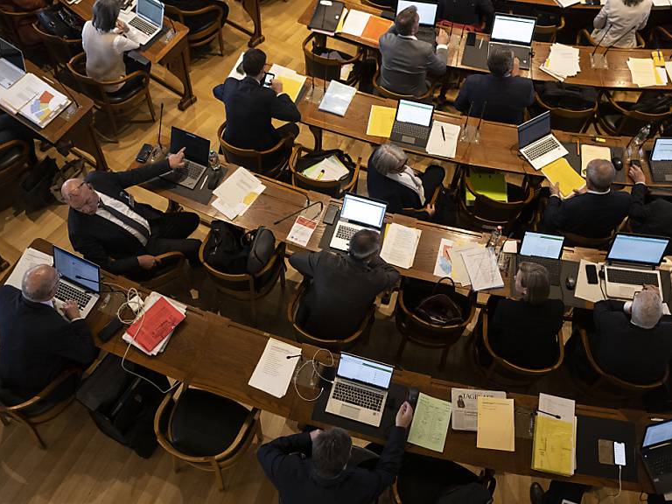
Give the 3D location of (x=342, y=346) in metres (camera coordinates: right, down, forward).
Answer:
(0.05, 0.69, 4.16)

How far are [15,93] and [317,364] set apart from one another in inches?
151

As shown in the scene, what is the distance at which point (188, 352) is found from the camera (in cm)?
387

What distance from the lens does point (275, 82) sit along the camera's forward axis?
5.20m

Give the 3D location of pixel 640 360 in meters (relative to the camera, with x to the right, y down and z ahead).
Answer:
(2.11, 0.76, 3.89)

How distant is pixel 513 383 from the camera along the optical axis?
431 cm

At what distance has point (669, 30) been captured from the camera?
6719mm

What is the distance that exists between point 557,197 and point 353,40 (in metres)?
2.80

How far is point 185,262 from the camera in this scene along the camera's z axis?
194 inches

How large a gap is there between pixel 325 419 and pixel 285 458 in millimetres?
450

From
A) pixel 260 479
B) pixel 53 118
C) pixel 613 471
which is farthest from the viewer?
pixel 53 118

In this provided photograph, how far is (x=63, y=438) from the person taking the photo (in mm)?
4351

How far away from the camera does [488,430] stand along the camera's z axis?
3.59m

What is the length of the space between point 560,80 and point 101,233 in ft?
14.9

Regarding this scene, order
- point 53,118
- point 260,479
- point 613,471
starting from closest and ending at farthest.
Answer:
point 613,471, point 260,479, point 53,118

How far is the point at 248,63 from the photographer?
4.82 meters

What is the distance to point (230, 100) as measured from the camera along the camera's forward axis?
16.4 ft

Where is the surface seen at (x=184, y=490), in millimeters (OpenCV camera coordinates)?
(-1105, 1738, 4154)

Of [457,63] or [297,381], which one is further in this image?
[457,63]

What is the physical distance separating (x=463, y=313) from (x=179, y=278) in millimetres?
2525

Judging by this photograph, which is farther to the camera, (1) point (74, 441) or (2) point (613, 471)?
(1) point (74, 441)

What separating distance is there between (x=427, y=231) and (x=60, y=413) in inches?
122

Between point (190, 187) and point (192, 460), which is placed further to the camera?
point (190, 187)
